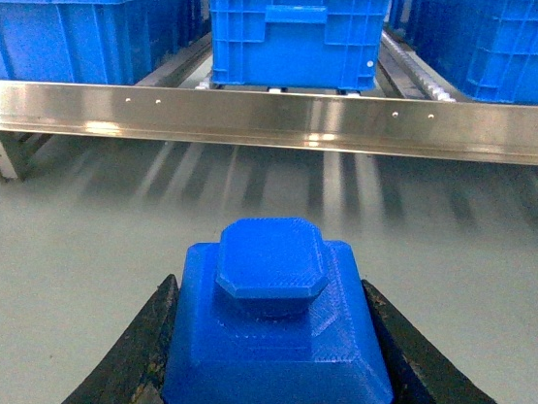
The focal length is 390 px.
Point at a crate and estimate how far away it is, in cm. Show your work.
Pixel: (282, 33)
Endpoints: (212, 28), (380, 35)
Size in pixels = sqrt((380 - 212)^2 + (35 - 28)^2) = 168 px
Physical size: about 29.0 cm
Depth = focal length * physical size / size in pixels = 390 * 29.0 / 168 = 67.3 cm
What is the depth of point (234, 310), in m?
0.074
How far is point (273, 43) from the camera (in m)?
0.697
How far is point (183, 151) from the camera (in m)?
1.216
